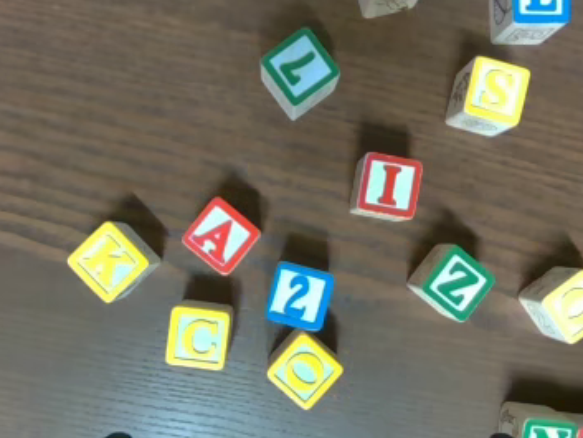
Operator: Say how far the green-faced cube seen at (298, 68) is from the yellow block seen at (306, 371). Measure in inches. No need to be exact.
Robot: Roughly 6 in in a straight line.
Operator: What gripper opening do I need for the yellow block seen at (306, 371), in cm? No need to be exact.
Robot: About 3 cm.
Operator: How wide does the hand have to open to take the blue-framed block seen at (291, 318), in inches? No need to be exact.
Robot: My estimate is 1 in.
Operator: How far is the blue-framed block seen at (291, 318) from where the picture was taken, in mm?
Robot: Depth: 273 mm.
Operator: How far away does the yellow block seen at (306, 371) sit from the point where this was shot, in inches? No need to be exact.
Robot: About 11 in.
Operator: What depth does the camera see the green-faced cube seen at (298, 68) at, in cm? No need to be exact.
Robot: The depth is 27 cm.
